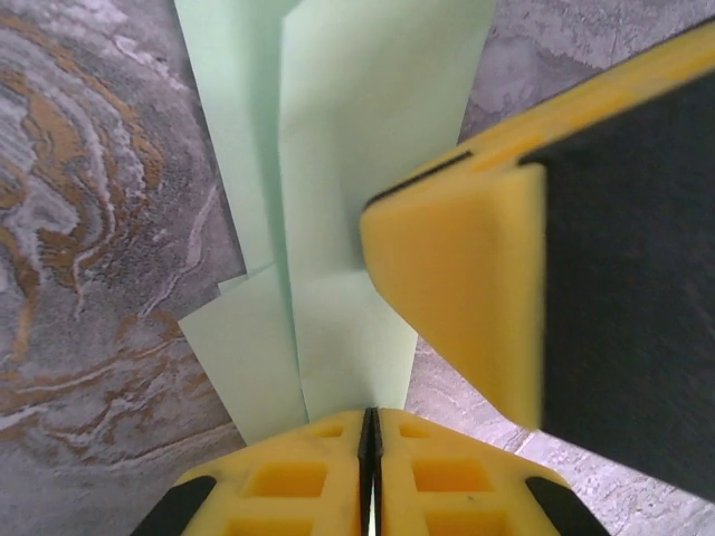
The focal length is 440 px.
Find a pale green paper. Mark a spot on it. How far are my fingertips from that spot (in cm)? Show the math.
Where the fingertips would meet: pixel (369, 433), depth ≈ 9.3 cm
Pale green paper: pixel (244, 352), depth ≈ 8.1 cm
Forward = object depth − fingertip depth = 8.1 − 9.3 = -1.2 cm
Right of the fingertips ≈ -2.3 cm
Down from the fingertips ≈ -1.9 cm
Straight-line distance = √(forward² + right² + down²) = √((-1.2)² + (-2.3)² + (-1.9)²) = 3.2 cm
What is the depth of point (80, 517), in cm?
7.1
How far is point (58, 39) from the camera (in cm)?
6.4
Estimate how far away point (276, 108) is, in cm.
7.9
